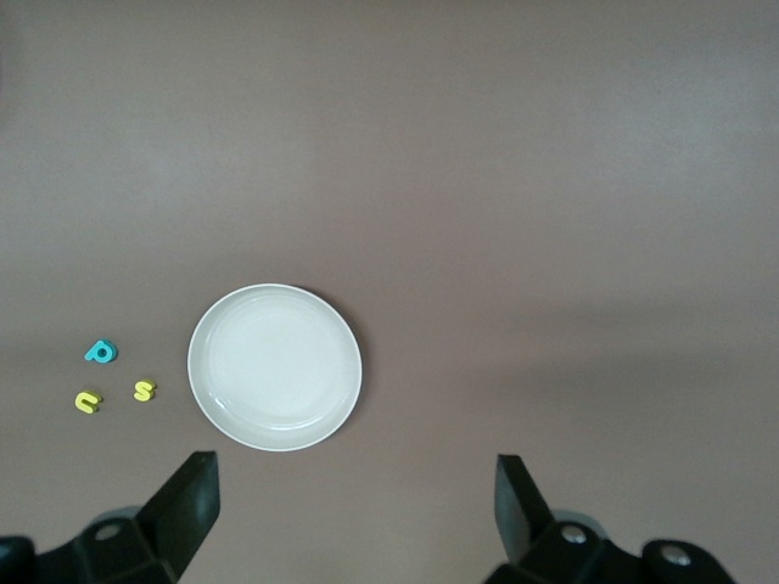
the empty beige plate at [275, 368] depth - 552 millimeters
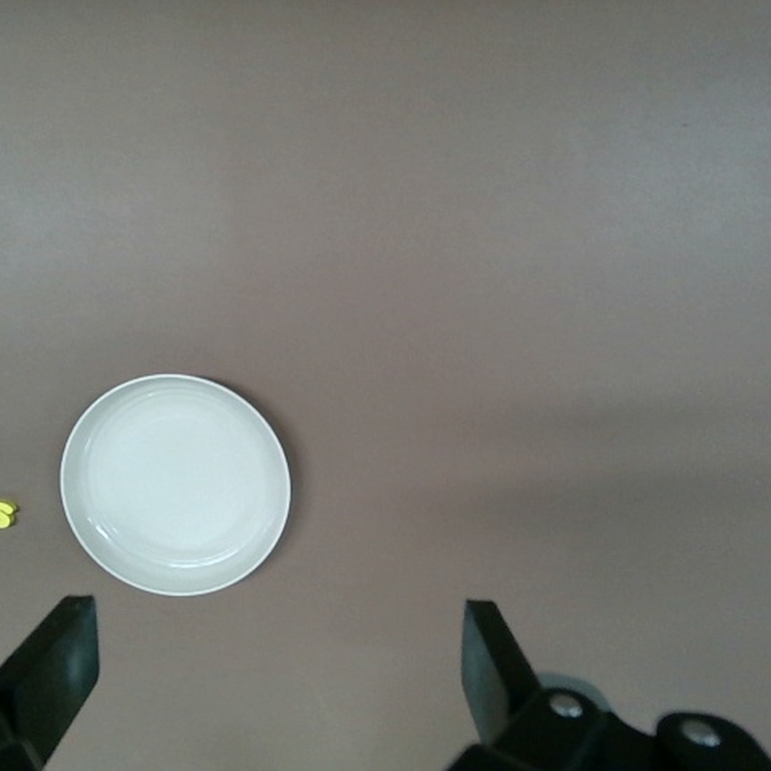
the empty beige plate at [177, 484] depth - 552 millimeters
